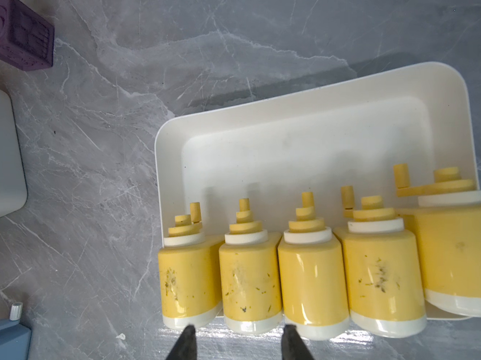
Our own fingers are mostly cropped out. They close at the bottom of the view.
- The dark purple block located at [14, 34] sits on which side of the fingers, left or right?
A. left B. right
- A
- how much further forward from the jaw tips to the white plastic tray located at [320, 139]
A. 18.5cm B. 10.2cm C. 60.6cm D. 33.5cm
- A
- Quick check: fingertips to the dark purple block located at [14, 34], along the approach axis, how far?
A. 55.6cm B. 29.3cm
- B
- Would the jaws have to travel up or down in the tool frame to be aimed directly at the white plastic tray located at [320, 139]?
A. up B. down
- A
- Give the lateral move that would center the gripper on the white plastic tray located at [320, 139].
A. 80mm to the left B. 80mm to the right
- B
